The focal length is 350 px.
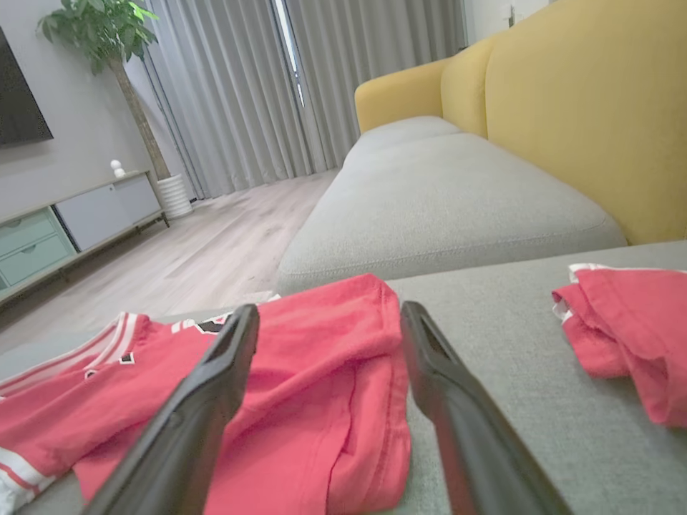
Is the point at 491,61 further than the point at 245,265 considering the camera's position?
No

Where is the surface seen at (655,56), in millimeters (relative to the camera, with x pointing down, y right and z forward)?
(-255, 394, 465)

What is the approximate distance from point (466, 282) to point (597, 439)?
0.20 metres

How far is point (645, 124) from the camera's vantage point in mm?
496

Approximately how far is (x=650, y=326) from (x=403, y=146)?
4.065ft

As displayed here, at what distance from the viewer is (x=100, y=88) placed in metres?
2.90

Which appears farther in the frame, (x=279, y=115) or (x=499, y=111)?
(x=279, y=115)

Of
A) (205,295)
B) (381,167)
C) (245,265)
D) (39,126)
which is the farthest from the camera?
(39,126)

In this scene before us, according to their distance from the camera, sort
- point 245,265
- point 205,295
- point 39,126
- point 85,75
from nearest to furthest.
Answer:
point 205,295
point 245,265
point 39,126
point 85,75

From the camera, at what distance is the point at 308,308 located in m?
0.33

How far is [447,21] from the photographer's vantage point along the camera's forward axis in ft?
10.18

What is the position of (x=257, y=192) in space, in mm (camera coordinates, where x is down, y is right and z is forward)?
(-637, -847, 3481)

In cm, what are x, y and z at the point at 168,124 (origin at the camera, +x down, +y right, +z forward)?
(-138.3, -182.6, 368.7)

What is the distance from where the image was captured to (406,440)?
0.19 meters

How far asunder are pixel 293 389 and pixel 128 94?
139.43 inches

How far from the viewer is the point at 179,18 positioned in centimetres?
331.8

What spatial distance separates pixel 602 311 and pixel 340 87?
3.54m

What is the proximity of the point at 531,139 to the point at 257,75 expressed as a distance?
10.305ft

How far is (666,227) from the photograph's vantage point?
0.49 meters

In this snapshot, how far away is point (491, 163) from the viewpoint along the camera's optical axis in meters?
0.84

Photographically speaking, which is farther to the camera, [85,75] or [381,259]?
[85,75]

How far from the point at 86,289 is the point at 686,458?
2424 mm

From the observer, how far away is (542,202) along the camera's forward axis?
1.921ft
